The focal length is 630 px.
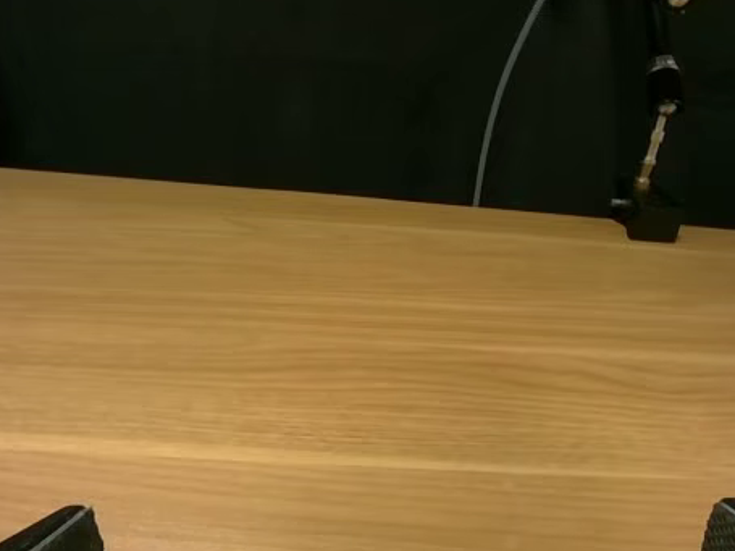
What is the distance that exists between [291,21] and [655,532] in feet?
1.84

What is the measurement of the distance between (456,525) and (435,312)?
184 millimetres

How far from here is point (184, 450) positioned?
30.5 cm

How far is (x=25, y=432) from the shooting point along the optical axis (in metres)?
0.31

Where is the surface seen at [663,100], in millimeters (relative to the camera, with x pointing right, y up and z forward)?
(271, 160, 575)

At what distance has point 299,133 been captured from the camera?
2.292ft

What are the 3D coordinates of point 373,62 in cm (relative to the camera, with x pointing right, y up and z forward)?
(0.7, 21.9, 66.2)

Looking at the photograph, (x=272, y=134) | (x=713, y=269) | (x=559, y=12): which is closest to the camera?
(x=713, y=269)

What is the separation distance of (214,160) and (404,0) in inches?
10.36

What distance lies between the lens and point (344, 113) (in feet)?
2.25

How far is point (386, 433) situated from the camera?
32.5 centimetres

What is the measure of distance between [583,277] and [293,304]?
23.8 cm

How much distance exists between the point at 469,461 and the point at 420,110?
1.508ft

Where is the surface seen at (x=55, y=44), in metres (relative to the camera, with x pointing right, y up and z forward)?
(-0.312, 0.231, 0.654)

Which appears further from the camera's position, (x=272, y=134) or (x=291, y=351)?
(x=272, y=134)

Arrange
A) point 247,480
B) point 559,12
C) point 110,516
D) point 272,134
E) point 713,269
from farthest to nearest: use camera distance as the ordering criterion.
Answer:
point 272,134 → point 559,12 → point 713,269 → point 247,480 → point 110,516

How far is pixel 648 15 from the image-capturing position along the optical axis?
1.969 ft

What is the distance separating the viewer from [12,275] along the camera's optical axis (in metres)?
0.44

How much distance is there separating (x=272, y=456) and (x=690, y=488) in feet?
0.69

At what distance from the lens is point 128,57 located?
0.66 m

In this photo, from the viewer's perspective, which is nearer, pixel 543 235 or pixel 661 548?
pixel 661 548

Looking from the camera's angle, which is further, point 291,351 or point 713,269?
point 713,269

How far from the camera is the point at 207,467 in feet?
0.97
